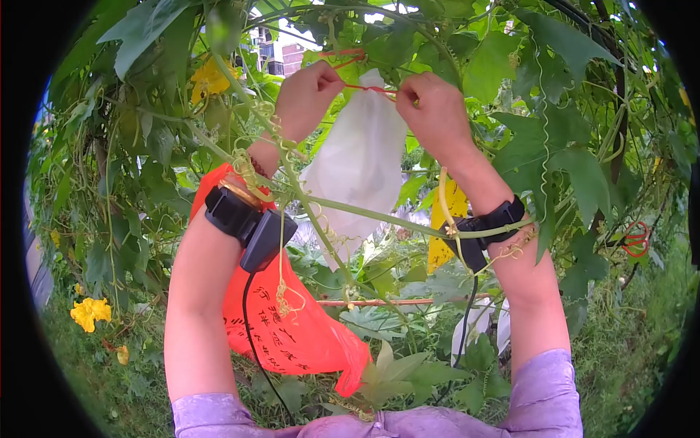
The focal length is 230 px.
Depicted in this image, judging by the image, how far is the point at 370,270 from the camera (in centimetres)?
60.6

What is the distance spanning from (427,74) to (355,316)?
963 mm

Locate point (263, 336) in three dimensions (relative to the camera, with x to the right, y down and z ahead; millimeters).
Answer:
(-178, 213, 322)

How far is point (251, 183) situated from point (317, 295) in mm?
583

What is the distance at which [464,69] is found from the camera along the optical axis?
280 mm

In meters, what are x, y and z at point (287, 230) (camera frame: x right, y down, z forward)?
(-0.073, 0.015, 0.203)

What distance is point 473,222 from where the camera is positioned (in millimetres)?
230

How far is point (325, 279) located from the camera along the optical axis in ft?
2.337

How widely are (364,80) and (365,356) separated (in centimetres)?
37.1

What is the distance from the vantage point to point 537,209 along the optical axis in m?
0.199

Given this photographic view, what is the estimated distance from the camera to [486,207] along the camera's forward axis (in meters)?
0.212

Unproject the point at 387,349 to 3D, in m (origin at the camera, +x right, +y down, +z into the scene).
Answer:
(0.036, 0.227, 0.326)

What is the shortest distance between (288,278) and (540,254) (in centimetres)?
28.9

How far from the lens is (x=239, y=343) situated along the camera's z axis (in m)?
0.331

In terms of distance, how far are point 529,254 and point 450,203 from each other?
154 millimetres

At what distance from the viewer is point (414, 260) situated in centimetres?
45.6

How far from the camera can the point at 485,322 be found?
0.547 meters
